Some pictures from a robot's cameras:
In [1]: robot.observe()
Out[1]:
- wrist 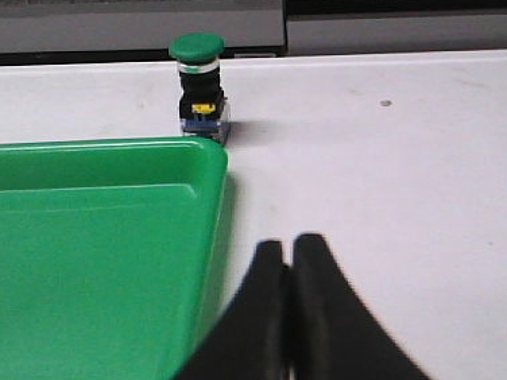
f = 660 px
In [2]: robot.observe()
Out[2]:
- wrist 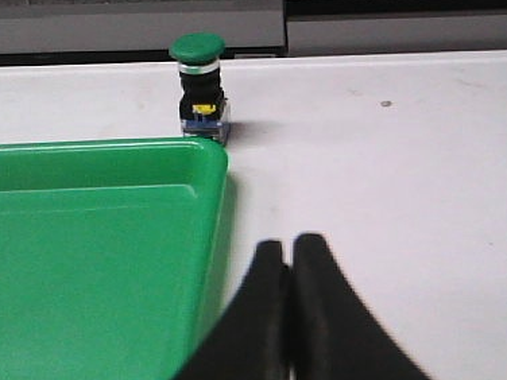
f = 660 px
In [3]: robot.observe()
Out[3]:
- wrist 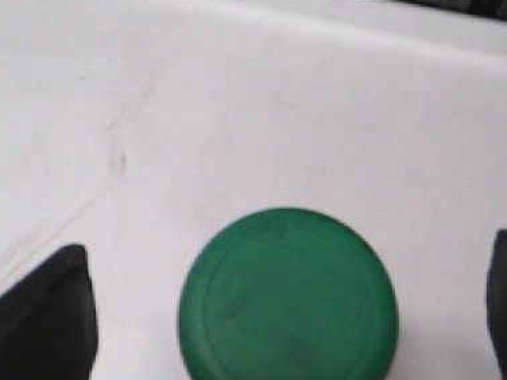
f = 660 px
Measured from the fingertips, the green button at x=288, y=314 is 0.5 centimeters away.
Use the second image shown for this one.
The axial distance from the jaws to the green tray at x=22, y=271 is 22.1 centimeters.
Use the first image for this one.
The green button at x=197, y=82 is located 34.9 centimeters from the end effector's fingertips.
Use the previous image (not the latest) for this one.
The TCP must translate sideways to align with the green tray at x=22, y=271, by 15.3 centimeters to the left.
